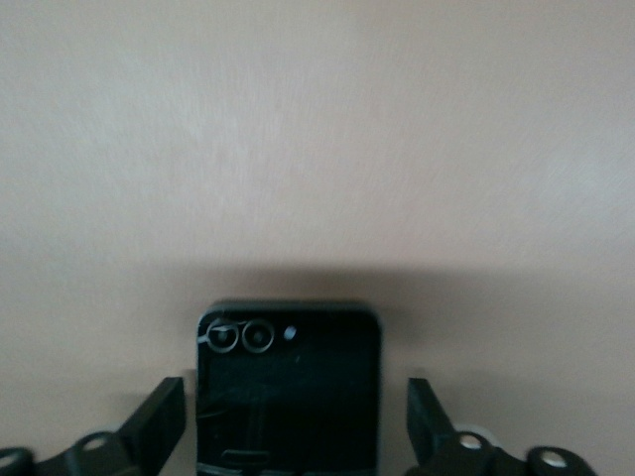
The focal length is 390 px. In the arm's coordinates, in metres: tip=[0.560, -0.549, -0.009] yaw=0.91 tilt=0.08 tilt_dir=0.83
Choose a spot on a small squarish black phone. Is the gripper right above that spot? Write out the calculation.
Small squarish black phone: at (289, 367)
Spot straight below the gripper: (296, 387)
Gap right in the picture ≈ -0.002 m
Gap up in the picture ≈ 0.022 m
Picture right, in the arm's axes = (cos(yaw), sin(yaw)) = (cos(0.91), sin(0.91)) = (0.614, 0.790)
Picture up, in the arm's axes = (-sin(yaw), cos(yaw)) = (-0.790, 0.614)
Move = gap right × picture right + gap up × picture up = -0.002 × (0.614, 0.790) + 0.022 × (-0.790, 0.614) = (-0.019, 0.012) m
Goal = tip + move = (0.560, -0.549) + (-0.019, 0.012) = (0.541, -0.537) m
Length of the move = √((-0.019)² + 0.012²) = 0.022 m
Lined up (within 0.02 m)? 0.022 ≥ 0.02, so no
